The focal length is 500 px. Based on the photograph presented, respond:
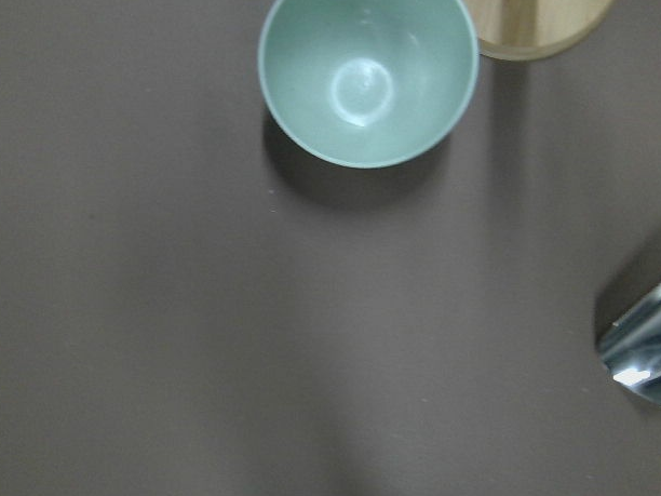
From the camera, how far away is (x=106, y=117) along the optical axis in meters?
0.365

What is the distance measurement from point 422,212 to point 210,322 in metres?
0.173

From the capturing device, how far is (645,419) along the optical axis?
0.356 m

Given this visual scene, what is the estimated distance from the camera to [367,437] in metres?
0.360

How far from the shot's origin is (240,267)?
363mm

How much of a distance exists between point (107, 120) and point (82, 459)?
0.249 m

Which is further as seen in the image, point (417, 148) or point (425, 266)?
point (425, 266)

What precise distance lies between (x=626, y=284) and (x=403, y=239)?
0.532ft

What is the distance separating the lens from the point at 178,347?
1.193ft

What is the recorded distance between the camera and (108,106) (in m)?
0.365

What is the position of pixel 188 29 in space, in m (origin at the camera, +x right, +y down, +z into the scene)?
(-0.104, -0.159, 0.364)

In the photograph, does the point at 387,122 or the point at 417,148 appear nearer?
the point at 417,148

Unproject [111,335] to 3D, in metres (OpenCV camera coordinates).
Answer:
(-0.160, 0.064, 0.365)

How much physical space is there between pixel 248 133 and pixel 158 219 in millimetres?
91

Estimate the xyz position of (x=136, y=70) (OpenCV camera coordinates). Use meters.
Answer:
(-0.142, -0.130, 0.365)

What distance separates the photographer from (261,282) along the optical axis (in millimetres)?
362

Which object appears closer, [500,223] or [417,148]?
[417,148]

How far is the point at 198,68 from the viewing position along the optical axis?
1.193 ft

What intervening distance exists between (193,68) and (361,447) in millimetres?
300

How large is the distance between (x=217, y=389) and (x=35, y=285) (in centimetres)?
15.4

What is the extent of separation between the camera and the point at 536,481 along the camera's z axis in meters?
0.357
